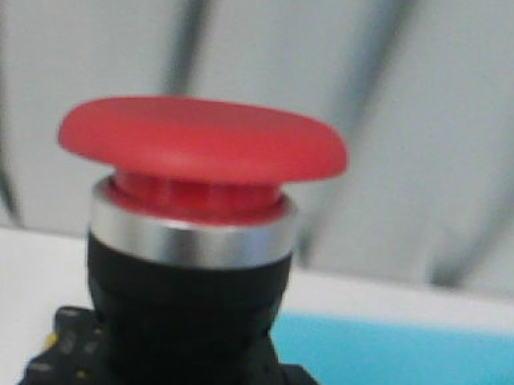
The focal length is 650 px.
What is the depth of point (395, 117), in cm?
40.9
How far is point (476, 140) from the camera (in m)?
0.411
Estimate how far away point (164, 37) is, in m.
0.397
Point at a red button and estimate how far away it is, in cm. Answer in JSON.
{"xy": [199, 159], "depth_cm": 8.0}
